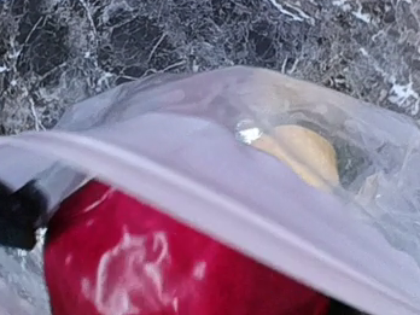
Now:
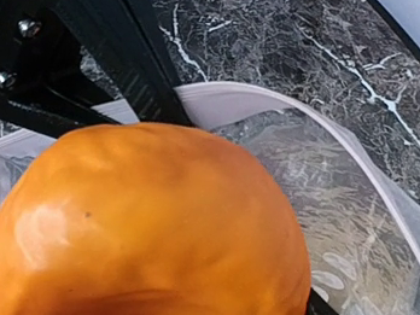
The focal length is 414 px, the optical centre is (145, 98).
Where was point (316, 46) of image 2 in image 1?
out of view
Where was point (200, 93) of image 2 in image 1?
moved
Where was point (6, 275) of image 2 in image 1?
moved
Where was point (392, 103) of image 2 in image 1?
out of view
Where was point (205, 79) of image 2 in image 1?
out of view
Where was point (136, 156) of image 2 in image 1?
moved
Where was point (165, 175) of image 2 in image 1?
moved
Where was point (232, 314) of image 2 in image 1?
moved
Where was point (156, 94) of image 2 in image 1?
moved
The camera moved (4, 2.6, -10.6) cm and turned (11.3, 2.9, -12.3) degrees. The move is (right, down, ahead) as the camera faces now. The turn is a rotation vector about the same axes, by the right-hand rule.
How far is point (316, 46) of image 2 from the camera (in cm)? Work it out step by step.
Same point in image 1: out of view, so can't triangulate
Estimated depth: about 54.5 cm
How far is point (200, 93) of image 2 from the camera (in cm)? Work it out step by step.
Same point in image 1: it moved, so can't triangulate
Estimated depth: about 11.5 cm
